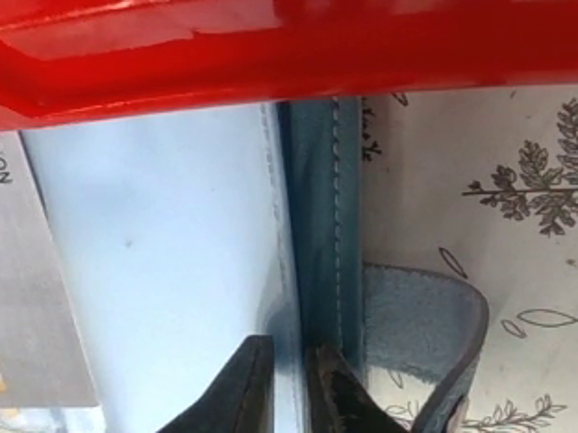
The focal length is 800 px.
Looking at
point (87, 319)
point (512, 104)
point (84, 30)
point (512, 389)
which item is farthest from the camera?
point (87, 319)

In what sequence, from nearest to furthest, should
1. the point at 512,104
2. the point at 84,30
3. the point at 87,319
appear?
the point at 84,30 → the point at 512,104 → the point at 87,319

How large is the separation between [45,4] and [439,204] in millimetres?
70

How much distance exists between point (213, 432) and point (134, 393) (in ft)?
0.27

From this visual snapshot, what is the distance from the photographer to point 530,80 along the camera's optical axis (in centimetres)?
8.4

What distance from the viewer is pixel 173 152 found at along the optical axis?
141 millimetres

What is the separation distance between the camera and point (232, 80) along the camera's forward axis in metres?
0.10

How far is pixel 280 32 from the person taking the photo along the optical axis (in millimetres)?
86

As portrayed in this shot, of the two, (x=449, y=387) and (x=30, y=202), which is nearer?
(x=449, y=387)

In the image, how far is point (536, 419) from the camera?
143mm

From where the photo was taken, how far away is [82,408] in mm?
181

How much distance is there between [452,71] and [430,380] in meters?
0.08

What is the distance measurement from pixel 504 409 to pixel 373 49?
0.09 meters

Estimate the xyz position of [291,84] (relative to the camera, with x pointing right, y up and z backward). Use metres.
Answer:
(0.000, 0.015, -0.093)

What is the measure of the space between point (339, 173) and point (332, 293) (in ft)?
0.07

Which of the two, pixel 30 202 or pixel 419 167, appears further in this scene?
pixel 30 202

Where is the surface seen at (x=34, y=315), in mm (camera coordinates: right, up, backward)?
(-54, -21, -170)

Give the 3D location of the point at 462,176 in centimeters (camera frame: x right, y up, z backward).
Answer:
(2.7, 0.6, -12.7)

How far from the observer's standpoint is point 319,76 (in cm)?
9.1

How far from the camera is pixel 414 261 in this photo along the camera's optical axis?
0.451ft

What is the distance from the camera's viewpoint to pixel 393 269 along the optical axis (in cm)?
13.9

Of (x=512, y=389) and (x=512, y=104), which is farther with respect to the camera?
(x=512, y=389)
